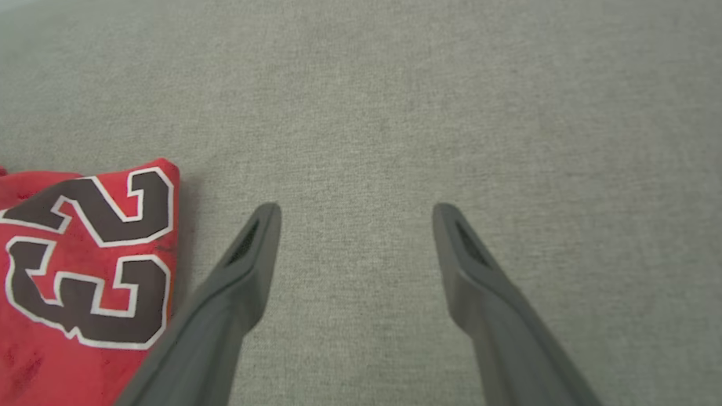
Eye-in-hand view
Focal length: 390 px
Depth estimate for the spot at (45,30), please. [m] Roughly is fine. 0.38 m
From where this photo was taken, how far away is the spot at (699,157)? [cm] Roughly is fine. 18 cm
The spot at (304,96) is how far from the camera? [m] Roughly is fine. 0.24 m
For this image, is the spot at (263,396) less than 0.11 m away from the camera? no
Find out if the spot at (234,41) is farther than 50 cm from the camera no
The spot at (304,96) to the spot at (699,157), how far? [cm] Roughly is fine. 21 cm
